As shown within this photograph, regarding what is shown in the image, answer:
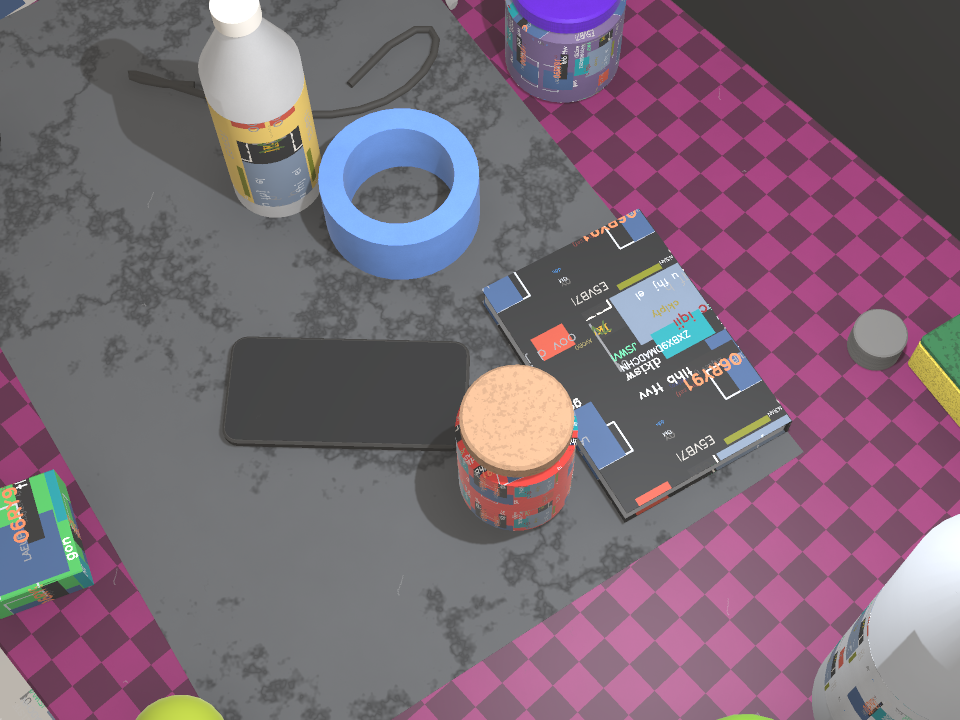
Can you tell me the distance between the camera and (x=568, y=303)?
1.00 m

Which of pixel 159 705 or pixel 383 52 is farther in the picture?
pixel 383 52

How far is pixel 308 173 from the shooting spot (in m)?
1.03

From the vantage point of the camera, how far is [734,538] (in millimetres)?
949

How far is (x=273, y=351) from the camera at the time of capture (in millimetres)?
1000

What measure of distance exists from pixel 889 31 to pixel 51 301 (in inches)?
28.60

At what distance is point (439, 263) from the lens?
1025 millimetres

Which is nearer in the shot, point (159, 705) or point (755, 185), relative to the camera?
point (159, 705)

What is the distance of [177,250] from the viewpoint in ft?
3.42

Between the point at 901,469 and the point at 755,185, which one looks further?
the point at 755,185

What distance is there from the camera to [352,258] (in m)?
1.03

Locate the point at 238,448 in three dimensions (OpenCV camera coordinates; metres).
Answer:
(-0.159, 0.058, 0.979)

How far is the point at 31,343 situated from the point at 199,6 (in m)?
0.30

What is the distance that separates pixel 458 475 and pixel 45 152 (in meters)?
0.40

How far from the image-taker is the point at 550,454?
859 mm

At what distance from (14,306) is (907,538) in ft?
2.03

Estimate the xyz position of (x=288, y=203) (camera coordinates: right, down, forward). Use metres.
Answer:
(-0.134, -0.109, 1.039)

